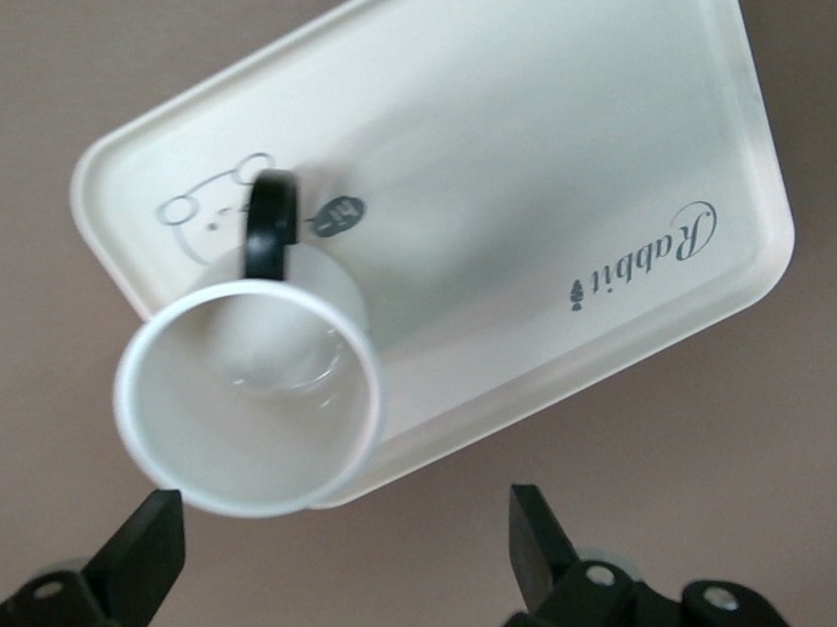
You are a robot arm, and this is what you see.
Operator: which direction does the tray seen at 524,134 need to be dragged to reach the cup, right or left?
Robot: left
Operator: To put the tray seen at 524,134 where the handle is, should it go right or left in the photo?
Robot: left
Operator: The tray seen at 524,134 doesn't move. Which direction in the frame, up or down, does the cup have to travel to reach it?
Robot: up
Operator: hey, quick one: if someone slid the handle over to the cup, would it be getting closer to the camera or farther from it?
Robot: farther
